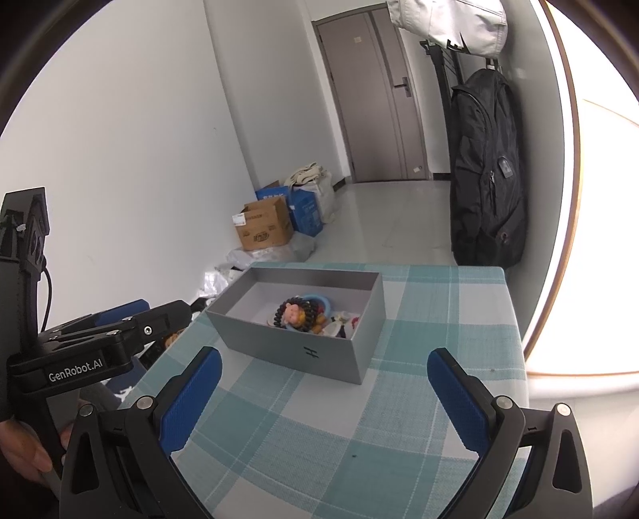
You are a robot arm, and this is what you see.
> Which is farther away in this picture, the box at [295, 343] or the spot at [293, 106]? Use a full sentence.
In this photo, of the box at [295, 343] and the spot at [293, 106], the more distant one is the spot at [293, 106].
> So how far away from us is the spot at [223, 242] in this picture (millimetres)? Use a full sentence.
The range from the camera to the spot at [223, 242] is 1243mm.
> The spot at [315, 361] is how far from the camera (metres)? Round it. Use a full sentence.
Seen from the camera, the spot at [315, 361] lies at a depth of 0.21m.
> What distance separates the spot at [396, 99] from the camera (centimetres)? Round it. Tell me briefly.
The spot at [396, 99] appears at a camera distance of 183cm.
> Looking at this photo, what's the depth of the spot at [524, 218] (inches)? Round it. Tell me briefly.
From the lens, the spot at [524, 218] is about 14in away.
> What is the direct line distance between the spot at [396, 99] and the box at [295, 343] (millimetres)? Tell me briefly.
The spot at [396, 99] and the box at [295, 343] are 2497mm apart.
